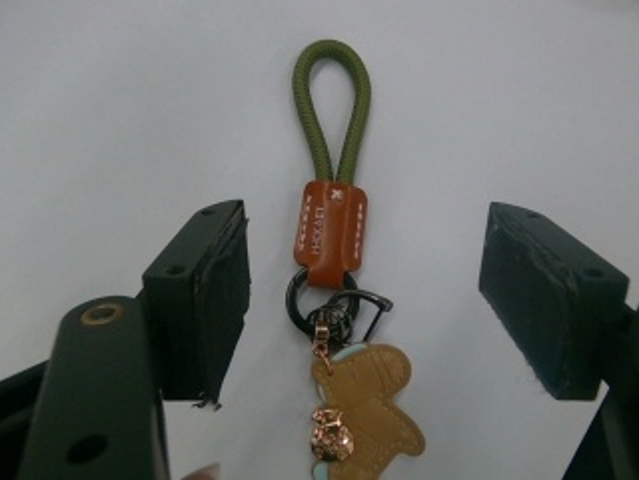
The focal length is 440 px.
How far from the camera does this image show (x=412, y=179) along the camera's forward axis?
0.596 ft

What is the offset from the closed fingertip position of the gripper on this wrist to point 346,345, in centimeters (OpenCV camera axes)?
(0.1, 4.4, 5.6)

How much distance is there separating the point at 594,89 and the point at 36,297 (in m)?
0.25

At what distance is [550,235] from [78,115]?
18.0 centimetres

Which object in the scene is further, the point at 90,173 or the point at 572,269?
the point at 90,173

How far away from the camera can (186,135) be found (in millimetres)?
181

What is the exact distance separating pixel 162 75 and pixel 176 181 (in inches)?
1.85

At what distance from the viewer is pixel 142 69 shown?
185 mm

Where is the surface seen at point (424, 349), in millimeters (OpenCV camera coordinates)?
(41, 43, 170)

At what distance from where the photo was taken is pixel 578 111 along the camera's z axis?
0.626ft

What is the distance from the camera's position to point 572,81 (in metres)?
0.19

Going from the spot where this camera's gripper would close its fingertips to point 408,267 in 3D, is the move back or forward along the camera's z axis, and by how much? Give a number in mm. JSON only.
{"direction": "forward", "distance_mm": 68}

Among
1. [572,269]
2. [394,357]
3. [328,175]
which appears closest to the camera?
[572,269]

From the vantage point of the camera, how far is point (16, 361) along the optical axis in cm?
16.3

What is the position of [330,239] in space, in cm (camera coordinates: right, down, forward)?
(0.4, 0.0, 16.3)

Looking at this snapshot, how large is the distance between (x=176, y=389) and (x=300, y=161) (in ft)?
0.39

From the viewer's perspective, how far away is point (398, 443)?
15.5 cm

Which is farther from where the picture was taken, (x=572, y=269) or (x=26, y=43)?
(x=26, y=43)

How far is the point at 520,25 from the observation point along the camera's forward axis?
0.647 feet

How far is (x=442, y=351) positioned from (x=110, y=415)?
139 millimetres

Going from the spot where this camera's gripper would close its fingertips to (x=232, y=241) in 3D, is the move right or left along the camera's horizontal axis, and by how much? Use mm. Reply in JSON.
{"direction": "left", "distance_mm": 29}

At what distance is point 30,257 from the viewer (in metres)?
0.17

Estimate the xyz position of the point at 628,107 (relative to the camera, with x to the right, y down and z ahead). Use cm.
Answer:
(14.2, -6.1, 19.2)

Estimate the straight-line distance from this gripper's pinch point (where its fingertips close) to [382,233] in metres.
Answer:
0.07

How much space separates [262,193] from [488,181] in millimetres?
96

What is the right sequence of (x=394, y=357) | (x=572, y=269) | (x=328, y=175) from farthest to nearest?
(x=328, y=175), (x=394, y=357), (x=572, y=269)
